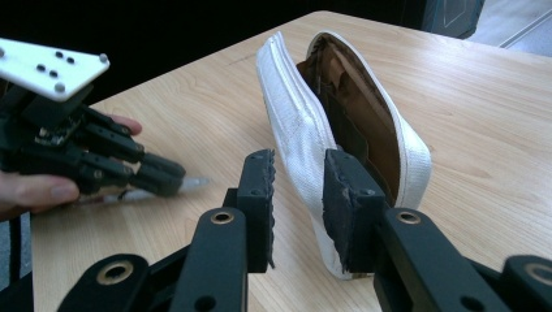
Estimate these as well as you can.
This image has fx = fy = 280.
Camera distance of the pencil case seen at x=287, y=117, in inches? 6.6 inches
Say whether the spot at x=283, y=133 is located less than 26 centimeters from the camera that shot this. yes
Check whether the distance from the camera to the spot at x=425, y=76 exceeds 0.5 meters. no
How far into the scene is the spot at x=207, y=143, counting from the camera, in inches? 13.1 inches
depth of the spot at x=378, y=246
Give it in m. 0.074 meters
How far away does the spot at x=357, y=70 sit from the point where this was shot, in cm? 20.8 centimeters
